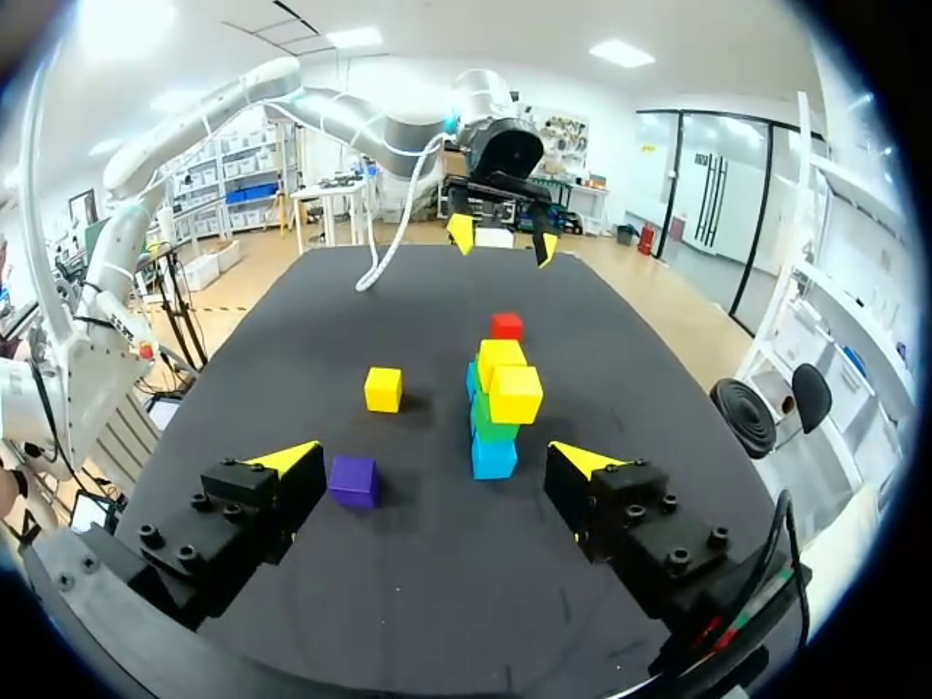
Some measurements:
Does the width of the yellow cube near x=383, y=382 exceed 50 millimeters? No.
I want to know how far the red cube near x=506, y=324 is from the camera. (in millimeters) Reply in plain English. The range from the camera to the red cube near x=506, y=324 is 378 millimeters.
Which is further into the scene, the yellow cube near x=383, y=382 or the purple cube near x=354, y=476? Reply in plain English. Of the yellow cube near x=383, y=382 and the purple cube near x=354, y=476, the one farther from the camera is the yellow cube.
